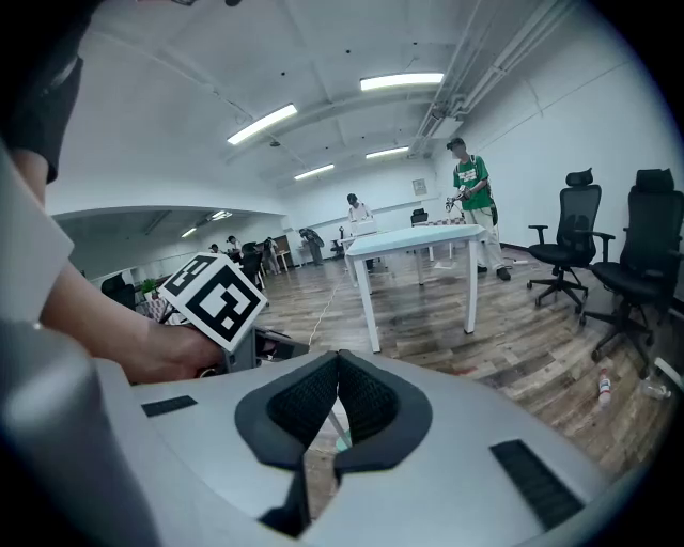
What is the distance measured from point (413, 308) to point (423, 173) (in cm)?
564.3

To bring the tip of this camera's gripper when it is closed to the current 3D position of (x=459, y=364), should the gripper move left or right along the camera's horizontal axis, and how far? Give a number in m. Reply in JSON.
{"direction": "right", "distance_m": 0.721}

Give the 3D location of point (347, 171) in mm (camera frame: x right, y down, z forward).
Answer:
(308, -3578, 5239)

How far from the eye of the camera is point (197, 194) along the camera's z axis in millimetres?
2432

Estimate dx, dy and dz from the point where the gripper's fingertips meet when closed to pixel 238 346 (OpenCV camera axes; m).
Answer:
(-0.088, 0.019, 0.024)

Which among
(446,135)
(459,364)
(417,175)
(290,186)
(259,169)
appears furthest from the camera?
(290,186)

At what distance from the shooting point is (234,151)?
2.91m

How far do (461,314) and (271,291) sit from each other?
11.586 feet

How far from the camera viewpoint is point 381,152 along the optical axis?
3.79m

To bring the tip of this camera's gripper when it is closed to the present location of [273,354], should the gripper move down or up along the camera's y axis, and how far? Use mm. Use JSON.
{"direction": "down", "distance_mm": 50}

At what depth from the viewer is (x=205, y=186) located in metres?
2.63

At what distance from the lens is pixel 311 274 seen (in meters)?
4.37

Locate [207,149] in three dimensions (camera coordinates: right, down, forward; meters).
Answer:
(-2.946, -2.742, 2.472)

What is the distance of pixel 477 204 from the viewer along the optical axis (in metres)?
1.55

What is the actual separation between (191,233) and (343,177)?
6.59m

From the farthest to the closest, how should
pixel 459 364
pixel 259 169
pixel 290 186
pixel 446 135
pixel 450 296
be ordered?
pixel 290 186
pixel 259 169
pixel 446 135
pixel 450 296
pixel 459 364

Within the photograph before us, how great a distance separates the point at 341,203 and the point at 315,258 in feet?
7.23

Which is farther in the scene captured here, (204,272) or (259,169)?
(259,169)

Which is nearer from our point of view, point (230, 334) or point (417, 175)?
point (230, 334)

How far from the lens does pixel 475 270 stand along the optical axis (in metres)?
0.84

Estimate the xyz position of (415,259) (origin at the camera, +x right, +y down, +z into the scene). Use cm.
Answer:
(169.5, -26.9, 339.6)

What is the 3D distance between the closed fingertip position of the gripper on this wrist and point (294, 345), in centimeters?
11.9

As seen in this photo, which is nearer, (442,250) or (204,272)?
(204,272)

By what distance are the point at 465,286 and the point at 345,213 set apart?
4.88 m

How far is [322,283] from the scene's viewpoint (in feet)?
10.60

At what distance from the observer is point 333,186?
17.902 feet

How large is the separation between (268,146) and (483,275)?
509.6cm
